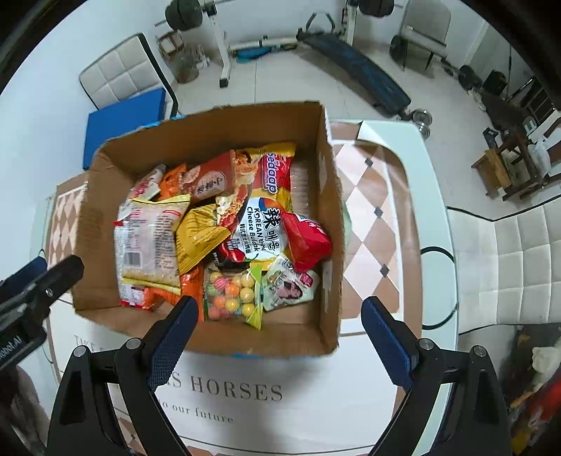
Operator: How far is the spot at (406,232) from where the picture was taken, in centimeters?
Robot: 24.8 cm.
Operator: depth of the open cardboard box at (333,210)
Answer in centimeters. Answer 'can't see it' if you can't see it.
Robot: 17.7 cm.
